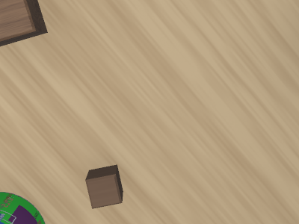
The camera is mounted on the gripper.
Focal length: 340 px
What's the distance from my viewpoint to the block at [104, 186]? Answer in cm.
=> In camera coordinates, the block at [104, 186] has a depth of 22.7 centimeters.
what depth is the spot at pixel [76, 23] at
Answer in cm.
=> The spot at pixel [76, 23] lies at roughly 22.5 centimeters from the camera.
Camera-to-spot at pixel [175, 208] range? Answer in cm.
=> The distance from the camera to the spot at pixel [175, 208] is 25.4 centimeters.
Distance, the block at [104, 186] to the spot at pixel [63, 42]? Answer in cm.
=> The block at [104, 186] and the spot at pixel [63, 42] sit about 10.1 centimeters from each other.
